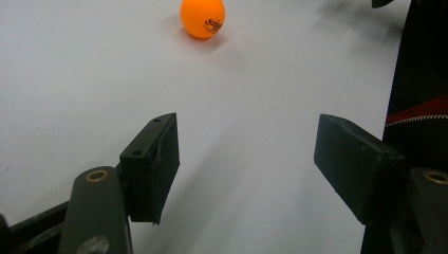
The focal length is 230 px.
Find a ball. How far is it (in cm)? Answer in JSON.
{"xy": [203, 18], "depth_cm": 19.1}
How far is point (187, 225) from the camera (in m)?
0.126
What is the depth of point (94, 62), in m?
0.173
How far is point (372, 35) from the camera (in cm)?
30.6
